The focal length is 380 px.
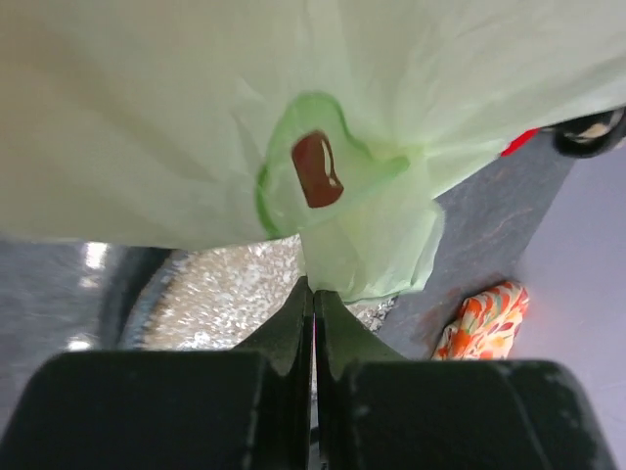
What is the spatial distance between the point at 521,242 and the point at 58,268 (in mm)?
681

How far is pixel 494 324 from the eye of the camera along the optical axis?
2.263 ft

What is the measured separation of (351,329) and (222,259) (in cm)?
17.2

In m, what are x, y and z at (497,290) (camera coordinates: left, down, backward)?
(-0.308, 0.093, -0.658)

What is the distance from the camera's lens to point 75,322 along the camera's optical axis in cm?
21.7

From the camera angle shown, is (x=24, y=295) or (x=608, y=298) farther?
(x=608, y=298)

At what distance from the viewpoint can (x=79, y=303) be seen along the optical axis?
214 millimetres

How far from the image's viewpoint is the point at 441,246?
0.471m

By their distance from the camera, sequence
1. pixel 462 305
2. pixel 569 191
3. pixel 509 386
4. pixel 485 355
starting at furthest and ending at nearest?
1. pixel 485 355
2. pixel 569 191
3. pixel 462 305
4. pixel 509 386

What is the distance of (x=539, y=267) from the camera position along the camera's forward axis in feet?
2.364

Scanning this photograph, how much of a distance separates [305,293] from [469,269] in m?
0.504

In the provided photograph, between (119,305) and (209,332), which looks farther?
(209,332)

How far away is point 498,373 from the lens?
0.033 metres

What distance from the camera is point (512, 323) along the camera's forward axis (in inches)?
28.88

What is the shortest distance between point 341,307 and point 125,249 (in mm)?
156

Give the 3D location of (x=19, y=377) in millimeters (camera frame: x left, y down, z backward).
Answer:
(167, 79, -212)

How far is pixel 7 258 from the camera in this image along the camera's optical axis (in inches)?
7.11

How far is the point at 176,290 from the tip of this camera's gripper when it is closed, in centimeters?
12.6

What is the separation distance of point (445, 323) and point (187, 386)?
2.074ft

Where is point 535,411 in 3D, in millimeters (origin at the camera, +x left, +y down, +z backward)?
(-18, 14, -31)

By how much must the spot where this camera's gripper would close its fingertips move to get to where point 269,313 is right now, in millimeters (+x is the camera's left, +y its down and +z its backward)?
(38, 44, -160)

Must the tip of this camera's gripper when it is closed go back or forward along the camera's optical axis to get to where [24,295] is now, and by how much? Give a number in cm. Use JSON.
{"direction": "forward", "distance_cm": 4.4}

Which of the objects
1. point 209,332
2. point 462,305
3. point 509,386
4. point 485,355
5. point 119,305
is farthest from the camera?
point 485,355

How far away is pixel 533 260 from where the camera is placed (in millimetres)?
726

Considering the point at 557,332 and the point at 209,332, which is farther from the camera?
the point at 557,332

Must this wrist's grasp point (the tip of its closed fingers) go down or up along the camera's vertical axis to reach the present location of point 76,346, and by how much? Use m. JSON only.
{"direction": "down", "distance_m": 0.046}

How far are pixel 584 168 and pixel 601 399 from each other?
0.401 meters
